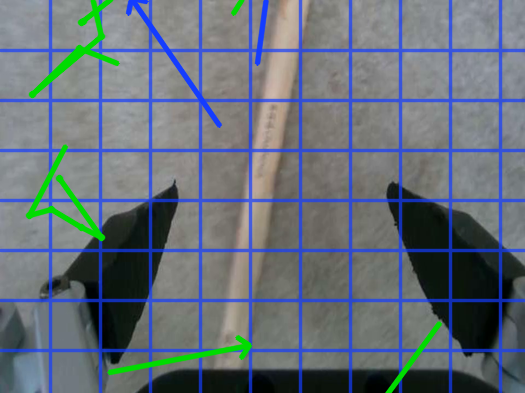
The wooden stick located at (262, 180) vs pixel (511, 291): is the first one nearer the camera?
no
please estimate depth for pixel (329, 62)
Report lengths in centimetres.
Pixel (329, 62) is at a depth of 17 cm.
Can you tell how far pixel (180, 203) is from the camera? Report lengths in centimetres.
Measured from the camera, pixel (180, 203) is 18 cm away.
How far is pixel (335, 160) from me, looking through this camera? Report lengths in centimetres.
From the viewpoint of this photo, pixel (335, 160) is 16 cm away.
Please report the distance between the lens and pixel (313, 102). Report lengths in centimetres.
Judging by eye, pixel (313, 102) is 17 cm from the camera.
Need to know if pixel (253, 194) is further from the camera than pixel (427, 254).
yes
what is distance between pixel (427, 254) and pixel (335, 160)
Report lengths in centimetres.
From pixel (427, 254) to pixel (335, 160) it is 8 cm.
